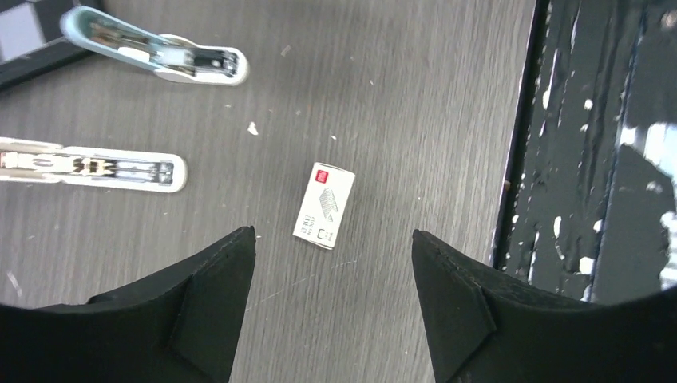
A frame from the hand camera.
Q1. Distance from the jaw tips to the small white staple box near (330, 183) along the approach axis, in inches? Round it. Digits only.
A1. 3

